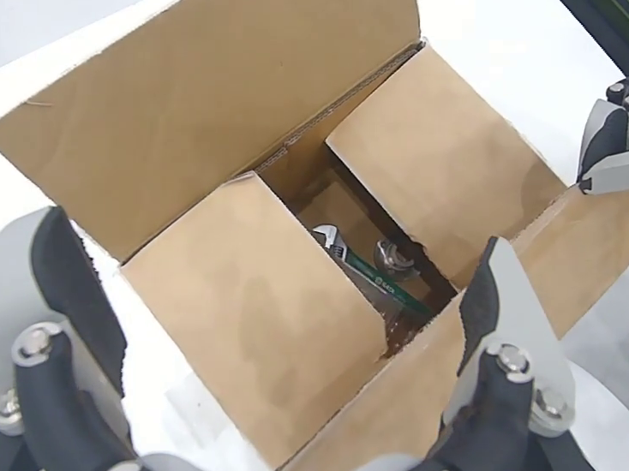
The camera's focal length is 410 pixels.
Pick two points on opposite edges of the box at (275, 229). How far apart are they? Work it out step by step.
Actual span ≈ 31.2 cm
Edges: (163, 326), (458, 75)
Span in the image = √((458 - 163)² + (326 - 75)²) = 387 px
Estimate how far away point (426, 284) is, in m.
0.427
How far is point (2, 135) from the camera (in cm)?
20.9
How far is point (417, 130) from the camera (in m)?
0.352
